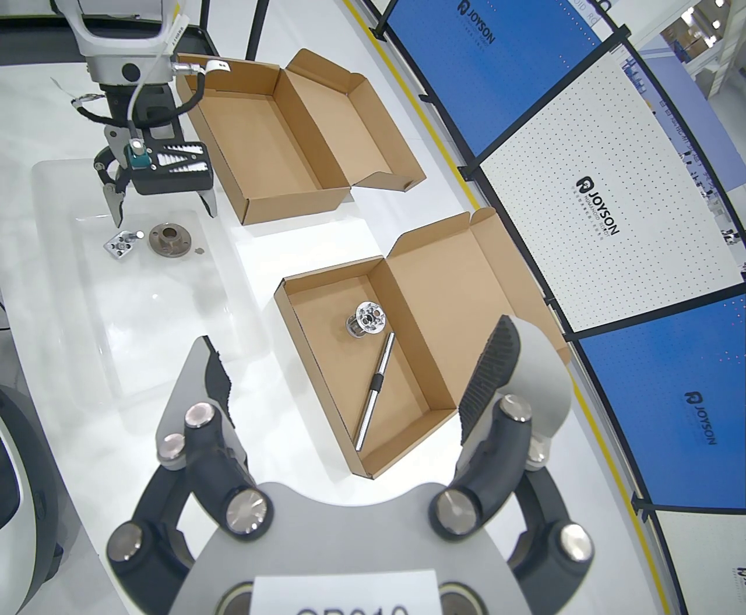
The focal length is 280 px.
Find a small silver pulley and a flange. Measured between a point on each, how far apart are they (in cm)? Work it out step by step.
Small silver pulley: at (366, 320), depth ≈ 47.0 cm
Flange: at (170, 238), depth ≈ 40.4 cm
Offset across the image ≈ 31.2 cm
Depth offset = 47.0 - 40.4 = 6.6 cm
Distance = √(offset across the image² + depth offset²) = √(31.2² + 6.6²) = 31.9 cm
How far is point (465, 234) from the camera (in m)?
0.550
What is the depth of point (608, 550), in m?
1.440
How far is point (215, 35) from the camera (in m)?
1.161
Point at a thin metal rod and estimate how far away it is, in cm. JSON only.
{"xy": [375, 389], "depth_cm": 47.4}
